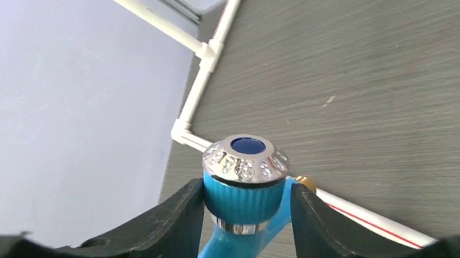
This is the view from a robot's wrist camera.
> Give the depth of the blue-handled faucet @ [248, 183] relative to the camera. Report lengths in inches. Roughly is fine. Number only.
5
